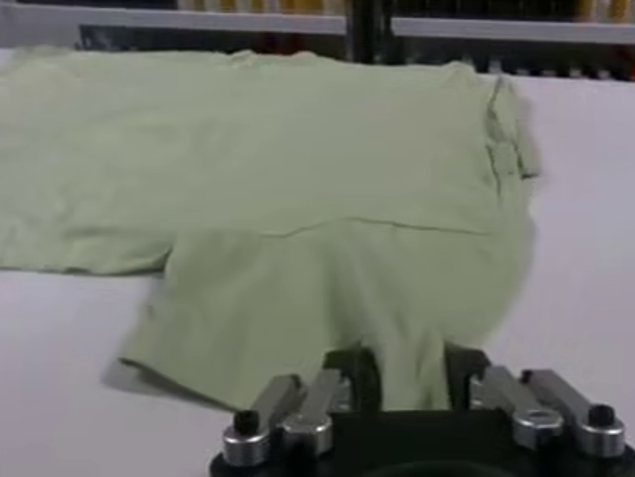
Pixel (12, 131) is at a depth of 50 centimetres.
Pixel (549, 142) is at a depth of 44 centimetres.
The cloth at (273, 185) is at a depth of 40 centimetres.
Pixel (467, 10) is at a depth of 123 centimetres.
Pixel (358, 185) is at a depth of 39 centimetres.
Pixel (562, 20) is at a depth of 118 centimetres.
